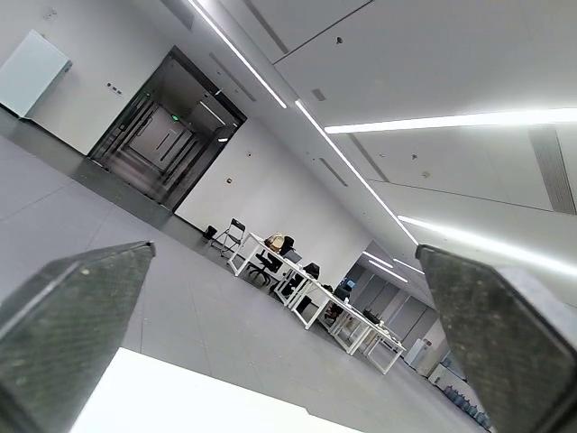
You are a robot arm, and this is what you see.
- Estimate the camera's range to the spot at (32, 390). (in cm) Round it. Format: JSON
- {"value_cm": 6}
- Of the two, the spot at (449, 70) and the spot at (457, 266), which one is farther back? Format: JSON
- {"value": "spot at (449, 70)"}
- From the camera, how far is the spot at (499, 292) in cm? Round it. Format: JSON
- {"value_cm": 7}
